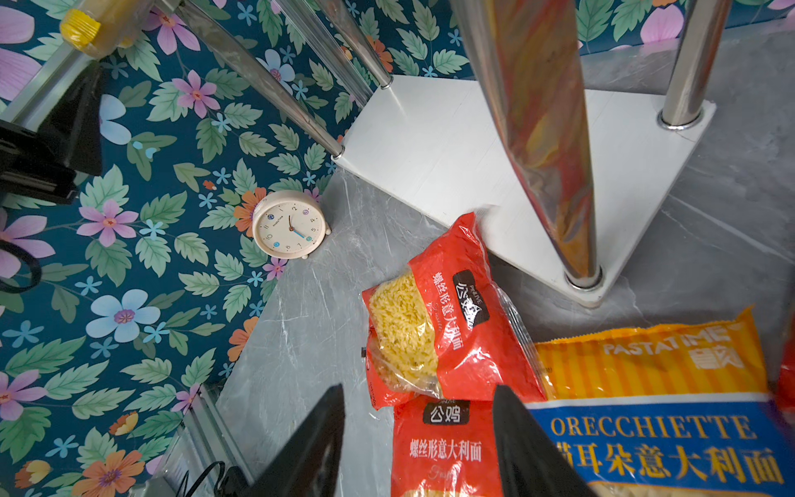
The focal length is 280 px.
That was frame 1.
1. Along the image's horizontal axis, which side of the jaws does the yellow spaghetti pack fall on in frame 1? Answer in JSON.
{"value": "right"}
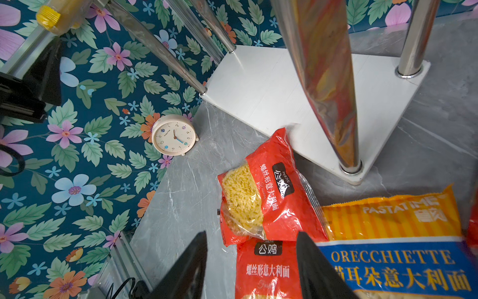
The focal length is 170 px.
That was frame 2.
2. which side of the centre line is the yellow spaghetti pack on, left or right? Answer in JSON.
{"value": "right"}
